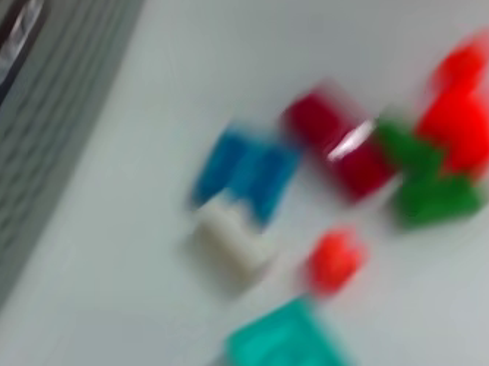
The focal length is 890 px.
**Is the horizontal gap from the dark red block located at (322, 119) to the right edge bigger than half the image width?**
No.

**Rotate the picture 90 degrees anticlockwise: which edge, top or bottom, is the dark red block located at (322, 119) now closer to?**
Top.

